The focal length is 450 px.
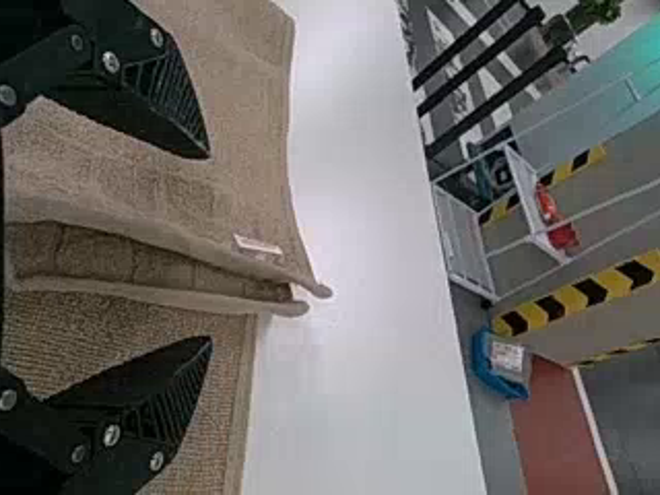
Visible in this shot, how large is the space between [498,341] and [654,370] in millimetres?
3088

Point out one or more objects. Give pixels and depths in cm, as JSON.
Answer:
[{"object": "little tag", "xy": [258, 246], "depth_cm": 28.9}]

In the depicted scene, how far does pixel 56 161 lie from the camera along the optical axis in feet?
0.756

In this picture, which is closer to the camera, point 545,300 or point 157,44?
point 157,44

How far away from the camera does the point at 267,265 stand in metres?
0.274

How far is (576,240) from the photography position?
1792 millimetres

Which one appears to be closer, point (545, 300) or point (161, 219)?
point (161, 219)

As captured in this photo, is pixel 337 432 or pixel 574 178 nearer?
pixel 337 432

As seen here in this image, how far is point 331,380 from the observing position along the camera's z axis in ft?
0.917

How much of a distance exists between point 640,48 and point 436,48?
189.7cm

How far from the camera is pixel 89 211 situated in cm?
21.5

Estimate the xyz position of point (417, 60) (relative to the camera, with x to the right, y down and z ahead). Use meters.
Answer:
(0.650, -1.376, 3.233)

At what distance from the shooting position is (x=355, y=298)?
0.331 m

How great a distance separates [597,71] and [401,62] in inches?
84.55

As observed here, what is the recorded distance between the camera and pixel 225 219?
0.931 ft

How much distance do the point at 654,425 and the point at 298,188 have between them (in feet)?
13.104

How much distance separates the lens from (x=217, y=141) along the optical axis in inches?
12.34

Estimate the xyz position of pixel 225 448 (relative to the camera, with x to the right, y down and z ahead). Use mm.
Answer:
(-49, 95, 218)
